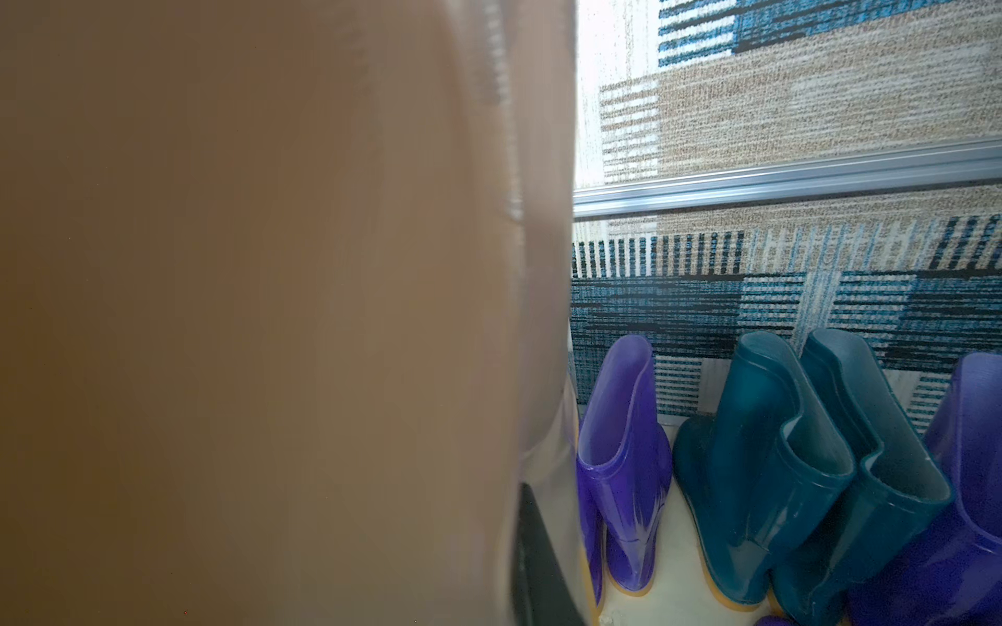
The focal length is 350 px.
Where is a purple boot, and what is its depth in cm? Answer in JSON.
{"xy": [624, 450], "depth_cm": 30.0}
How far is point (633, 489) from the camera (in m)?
0.32
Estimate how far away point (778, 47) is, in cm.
35.6
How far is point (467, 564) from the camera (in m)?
0.07
